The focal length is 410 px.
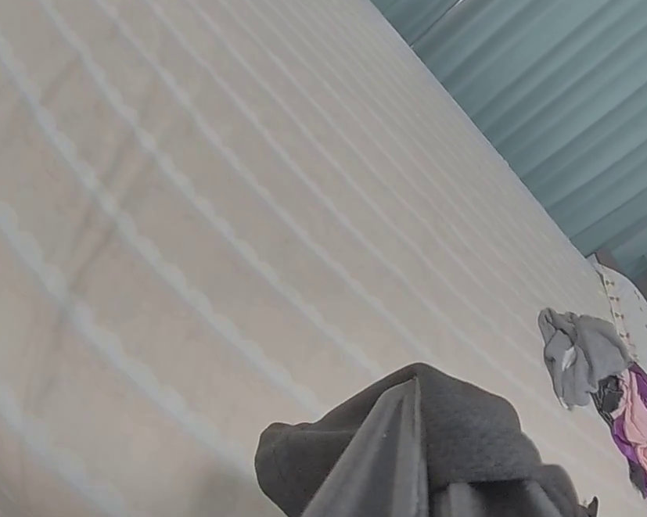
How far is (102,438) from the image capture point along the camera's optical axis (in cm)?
24.1

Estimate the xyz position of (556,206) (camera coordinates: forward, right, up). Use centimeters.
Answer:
(166.3, 107.0, 22.1)

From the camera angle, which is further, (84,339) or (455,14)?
(455,14)

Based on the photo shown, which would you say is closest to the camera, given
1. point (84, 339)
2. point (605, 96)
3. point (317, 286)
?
point (84, 339)

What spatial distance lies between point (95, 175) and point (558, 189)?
71.46 inches

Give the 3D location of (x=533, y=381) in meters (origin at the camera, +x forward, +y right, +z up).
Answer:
(0.602, 0.330, -0.213)

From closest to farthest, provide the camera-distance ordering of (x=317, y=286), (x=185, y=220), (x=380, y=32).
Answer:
(x=185, y=220) < (x=317, y=286) < (x=380, y=32)

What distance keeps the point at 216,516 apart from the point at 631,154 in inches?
74.54

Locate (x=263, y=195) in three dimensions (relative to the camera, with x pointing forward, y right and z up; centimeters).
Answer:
(44.1, -6.6, 6.6)

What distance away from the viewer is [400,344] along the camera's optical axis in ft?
1.50

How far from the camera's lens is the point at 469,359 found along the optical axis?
0.53m

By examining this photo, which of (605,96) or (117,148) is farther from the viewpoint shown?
(605,96)

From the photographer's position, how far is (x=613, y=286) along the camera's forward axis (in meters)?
1.30

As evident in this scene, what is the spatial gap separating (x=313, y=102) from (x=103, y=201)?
0.38m

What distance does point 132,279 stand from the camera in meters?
0.30

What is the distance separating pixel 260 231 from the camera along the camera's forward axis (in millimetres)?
413

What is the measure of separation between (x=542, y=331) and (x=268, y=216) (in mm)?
603

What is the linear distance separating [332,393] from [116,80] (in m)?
0.36

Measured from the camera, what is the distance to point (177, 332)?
0.31 meters

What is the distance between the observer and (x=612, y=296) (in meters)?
1.25

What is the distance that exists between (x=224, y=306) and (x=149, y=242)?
78mm

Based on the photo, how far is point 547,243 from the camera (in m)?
1.13

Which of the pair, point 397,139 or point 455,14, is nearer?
point 397,139
